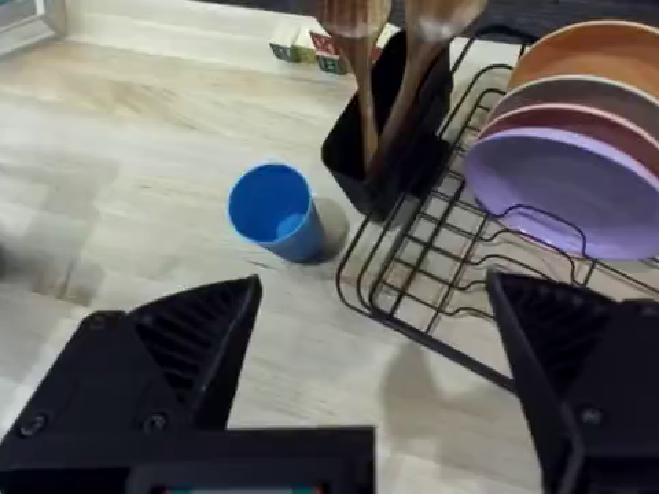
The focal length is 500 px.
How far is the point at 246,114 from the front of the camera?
1.968ft

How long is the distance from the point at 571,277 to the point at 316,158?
0.970ft

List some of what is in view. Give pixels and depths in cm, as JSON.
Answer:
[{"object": "rack", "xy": [472, 330], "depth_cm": 47.6}, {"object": "light blue cup", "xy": [273, 210], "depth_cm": 52.4}]

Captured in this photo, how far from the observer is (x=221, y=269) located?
0.548 meters

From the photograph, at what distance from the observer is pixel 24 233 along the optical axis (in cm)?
61.0

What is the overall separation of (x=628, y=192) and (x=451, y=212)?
176 mm

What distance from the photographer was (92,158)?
2.047 ft

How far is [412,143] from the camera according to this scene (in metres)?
0.450

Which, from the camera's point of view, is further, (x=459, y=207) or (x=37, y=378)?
(x=37, y=378)

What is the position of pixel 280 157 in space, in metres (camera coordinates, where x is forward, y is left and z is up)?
(0.575, 0.055, 0.102)

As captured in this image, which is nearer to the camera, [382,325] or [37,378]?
[382,325]

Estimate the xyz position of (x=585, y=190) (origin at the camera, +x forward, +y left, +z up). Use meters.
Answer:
(0.402, -0.212, 0.047)

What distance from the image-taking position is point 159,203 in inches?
23.10

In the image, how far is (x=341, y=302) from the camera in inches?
20.13

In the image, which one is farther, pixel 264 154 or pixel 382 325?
pixel 264 154

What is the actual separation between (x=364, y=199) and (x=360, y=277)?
0.089 meters

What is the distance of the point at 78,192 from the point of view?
613 mm

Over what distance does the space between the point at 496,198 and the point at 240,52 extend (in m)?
0.368
